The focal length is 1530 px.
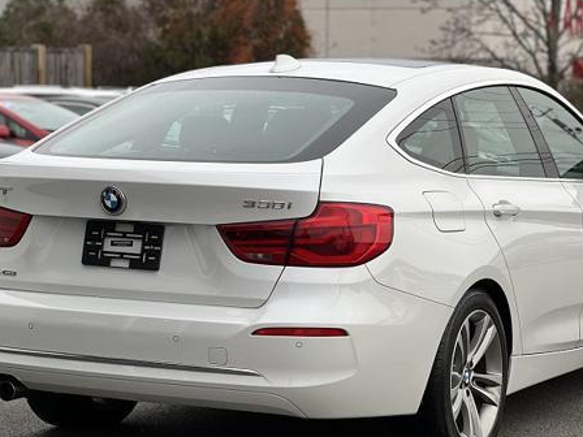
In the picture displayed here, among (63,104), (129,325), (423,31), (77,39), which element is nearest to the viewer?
(129,325)

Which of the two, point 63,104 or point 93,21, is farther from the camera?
point 93,21

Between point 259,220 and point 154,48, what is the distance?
39.6 m

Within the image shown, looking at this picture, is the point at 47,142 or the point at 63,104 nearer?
the point at 47,142

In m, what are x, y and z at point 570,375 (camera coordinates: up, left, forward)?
(-0.84, -1.50, 8.18)

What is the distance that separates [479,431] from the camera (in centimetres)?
604

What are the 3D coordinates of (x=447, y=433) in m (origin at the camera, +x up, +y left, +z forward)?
(-0.81, -0.59, 5.74)

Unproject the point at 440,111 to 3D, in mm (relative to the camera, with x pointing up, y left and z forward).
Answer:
(436, -606, 6206)

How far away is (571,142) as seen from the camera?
23.8 feet

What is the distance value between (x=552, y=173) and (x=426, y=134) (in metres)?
1.08

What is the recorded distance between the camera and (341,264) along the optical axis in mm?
5258

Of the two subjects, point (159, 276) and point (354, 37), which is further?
point (354, 37)

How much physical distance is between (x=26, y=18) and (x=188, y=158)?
145ft

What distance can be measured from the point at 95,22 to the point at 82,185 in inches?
1663

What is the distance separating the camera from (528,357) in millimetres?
6471

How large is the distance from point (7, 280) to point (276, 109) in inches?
47.7

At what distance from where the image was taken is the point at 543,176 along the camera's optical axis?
22.2 feet

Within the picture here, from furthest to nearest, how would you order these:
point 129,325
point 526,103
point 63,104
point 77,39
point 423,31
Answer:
point 423,31, point 77,39, point 63,104, point 526,103, point 129,325

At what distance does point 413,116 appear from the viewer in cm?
597

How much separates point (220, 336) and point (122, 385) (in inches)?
17.2

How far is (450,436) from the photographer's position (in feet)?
18.9

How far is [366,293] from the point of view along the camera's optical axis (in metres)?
5.30

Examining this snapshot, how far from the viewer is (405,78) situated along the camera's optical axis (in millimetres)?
6235
